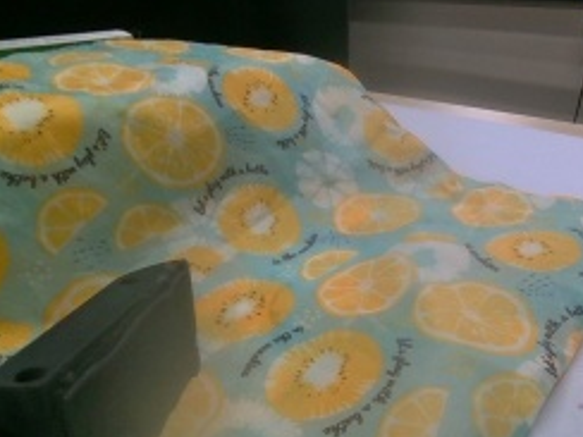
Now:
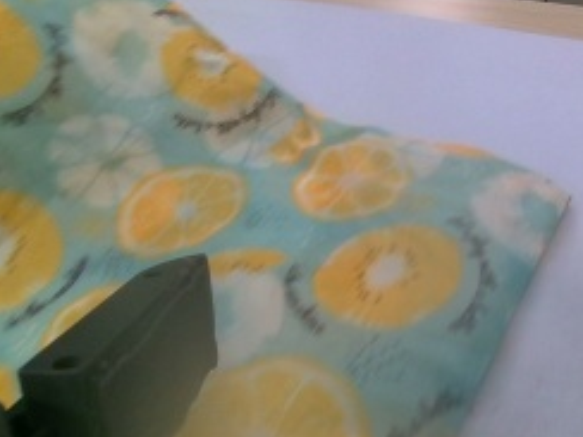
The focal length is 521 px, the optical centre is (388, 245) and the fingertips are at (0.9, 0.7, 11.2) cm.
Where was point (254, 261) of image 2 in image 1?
[439, 237]
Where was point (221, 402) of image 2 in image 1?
[439, 297]
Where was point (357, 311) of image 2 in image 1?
[518, 262]
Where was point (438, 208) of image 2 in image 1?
[558, 223]
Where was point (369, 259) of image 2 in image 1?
[517, 243]
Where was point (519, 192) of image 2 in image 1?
out of view
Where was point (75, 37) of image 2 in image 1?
[315, 104]
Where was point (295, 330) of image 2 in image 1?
[478, 268]
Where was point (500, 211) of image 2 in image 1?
out of view
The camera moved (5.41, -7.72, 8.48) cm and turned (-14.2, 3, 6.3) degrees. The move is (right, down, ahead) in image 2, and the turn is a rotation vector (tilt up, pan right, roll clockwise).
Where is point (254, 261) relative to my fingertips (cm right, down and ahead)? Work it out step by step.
Match in image 1: (439, 237)
Lens distortion: small
Without the rotation = (439, 237) rotated by (14.2, -3, -6.3) degrees = (404, 101)
Parallax in y = 101 - 261 = -160 px
Pixels from centre = 101 - 245 = -144 px
Depth = (focal length × move down - pixels from centre × move ahead) / parallax = (521 × (-7.72) - (-144) × 8.48) / (-160) = (-4022.12 - (-1221.12)) / (-160) = -2801 / (-160) = 17.5 cm
Right of the camera = (x - centre x) × depth / focal length = (254 - 388) × 17.5 / 521 = -4.5 cm
Down from the camera = (y - centre y) × depth / focal length = (261 - 245) × 17.5 / 521 = 0.5 cm
From the fingertips = (right, down, depth) - fingertips = (-4.5, 0.5, 17.5) - (0.9, 0.7, 11.2) = (-5.4, -0.2, 6.3) cm
If I closed now, would that point be between the fingertips? no
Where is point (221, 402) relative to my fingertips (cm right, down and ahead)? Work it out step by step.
Match in image 1: (439, 297)
Lens distortion: small
Without the rotation = (439, 297) rotated by (14.2, -3, -6.3) degrees = (410, 163)
Parallax in y = 163 - 402 = -239 px
Pixels from centre = 163 - 245 = -82 px
Depth = (focal length × move down - pixels from centre × move ahead) / parallax = (521 × (-7.72) - (-82) × 8.48) / (-239) = (-4022.12 - (-695.36)) / (-239) = -3326.76 / (-239) = 13.9 cm
Right of the camera = (x - centre x) × depth / focal length = (221 - 388) × 13.9 / 521 = -4.5 cm
Down from the camera = (y - centre y) × depth / focal length = (402 - 245) × 13.9 / 521 = 4.2 cm
From the fingertips = (right, down, depth) - fingertips = (-4.5, 4.2, 13.9) - (0.9, 0.7, 11.2) = (-5.4, 3.5, 2.7) cm
If I closed now, would that point be between the fingertips? no
